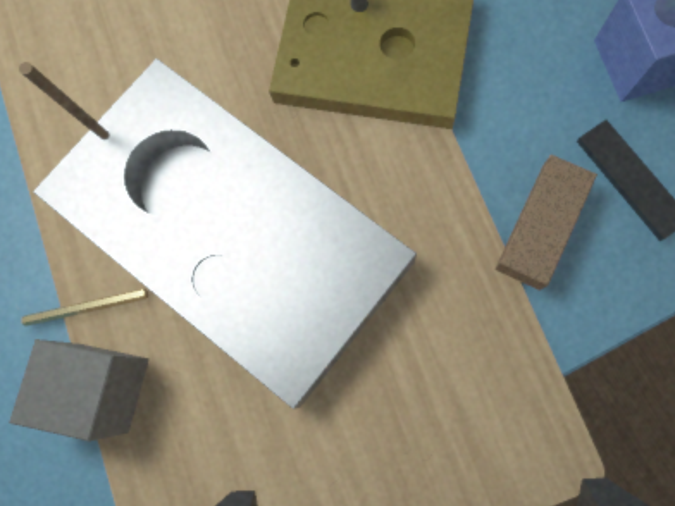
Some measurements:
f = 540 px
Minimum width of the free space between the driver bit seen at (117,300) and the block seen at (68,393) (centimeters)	1.7 cm
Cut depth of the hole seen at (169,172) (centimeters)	2.2 cm
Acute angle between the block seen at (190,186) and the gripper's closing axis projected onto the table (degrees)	40 degrees
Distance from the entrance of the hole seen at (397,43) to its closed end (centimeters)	0.9 cm
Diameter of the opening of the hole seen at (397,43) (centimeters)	2.2 cm
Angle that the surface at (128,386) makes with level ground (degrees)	90 degrees
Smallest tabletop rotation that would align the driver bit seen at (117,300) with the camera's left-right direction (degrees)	12 degrees
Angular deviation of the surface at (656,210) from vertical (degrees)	89 degrees
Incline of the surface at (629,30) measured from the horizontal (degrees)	90 degrees
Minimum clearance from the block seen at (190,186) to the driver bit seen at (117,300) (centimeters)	0.4 cm
